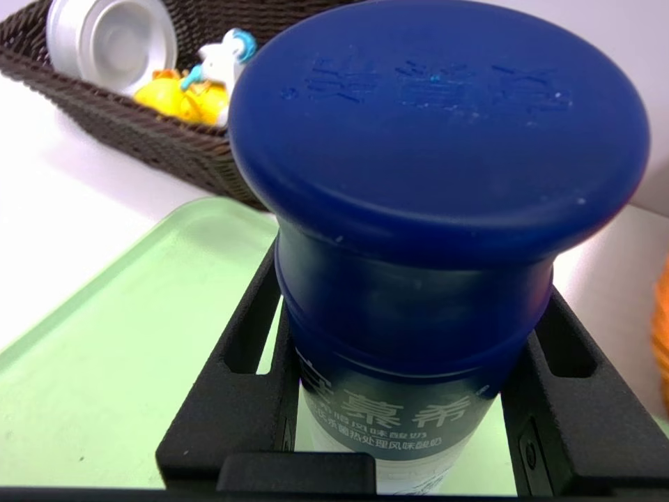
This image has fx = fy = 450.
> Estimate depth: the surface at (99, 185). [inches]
approx. 15.7 inches
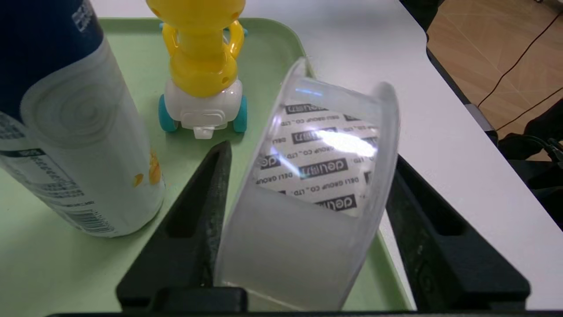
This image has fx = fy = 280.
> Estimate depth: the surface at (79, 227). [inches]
approx. 5.3 inches
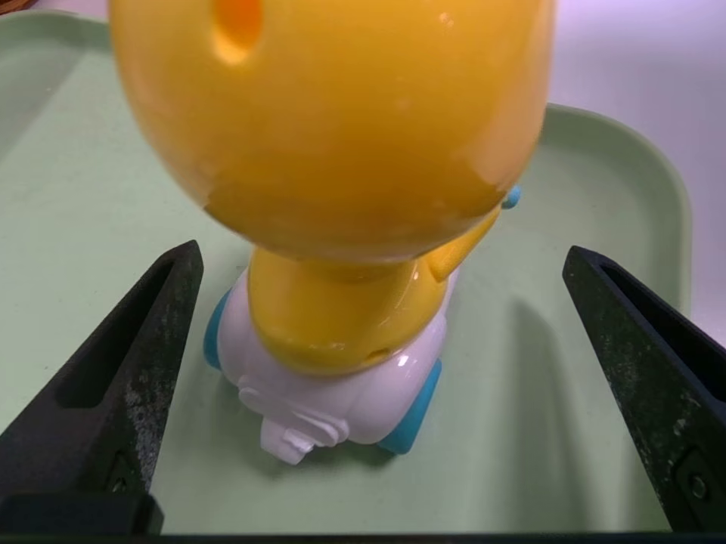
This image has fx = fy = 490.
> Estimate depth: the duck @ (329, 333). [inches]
approx. 3.4 inches
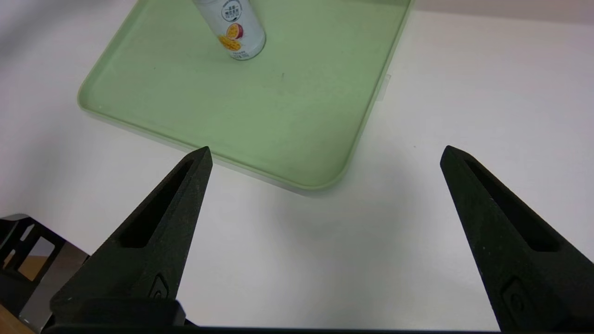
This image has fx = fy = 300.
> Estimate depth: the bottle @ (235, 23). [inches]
approx. 11.8 inches
